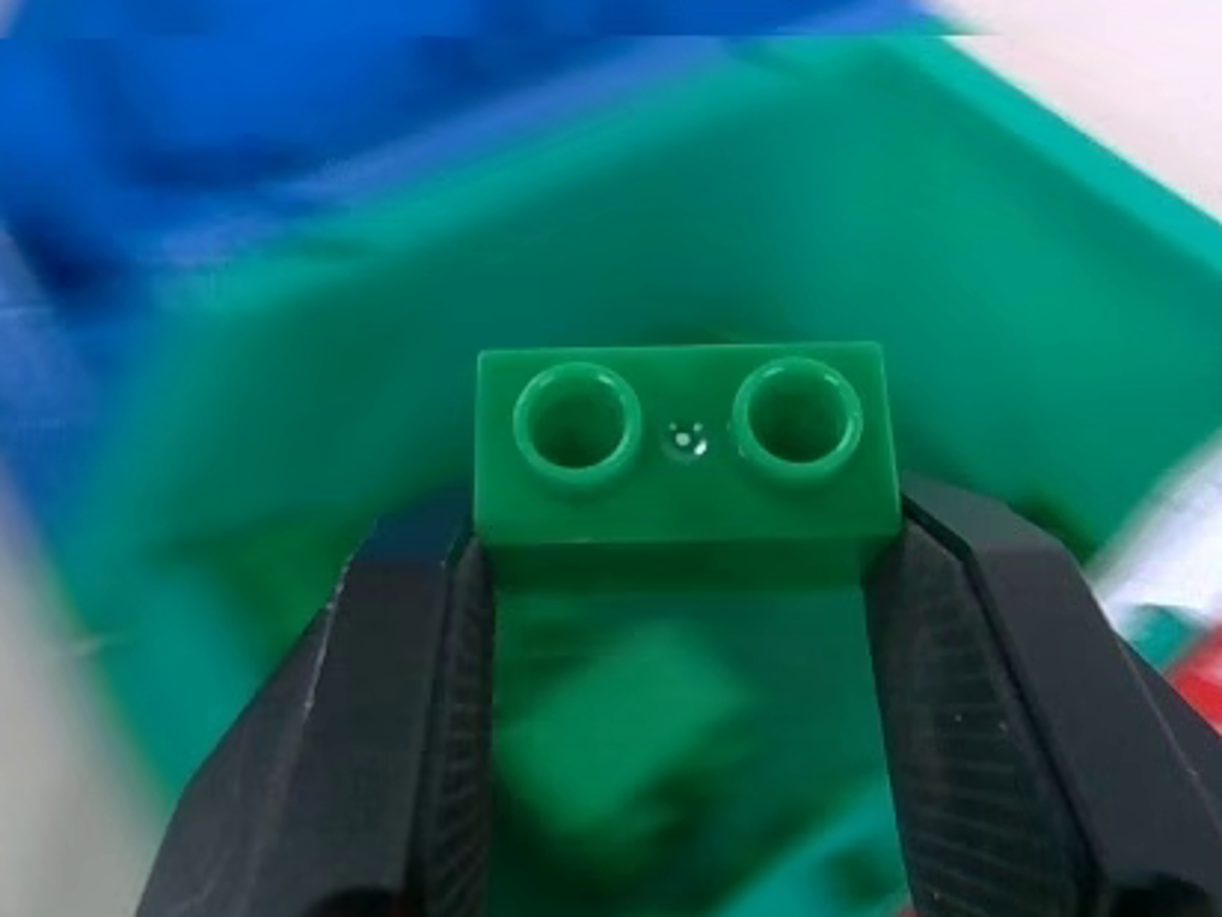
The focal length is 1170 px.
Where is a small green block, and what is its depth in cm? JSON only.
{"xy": [710, 464], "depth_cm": 8.8}
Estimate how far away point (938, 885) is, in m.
0.076
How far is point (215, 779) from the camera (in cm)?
6.4
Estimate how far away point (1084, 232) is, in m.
0.193
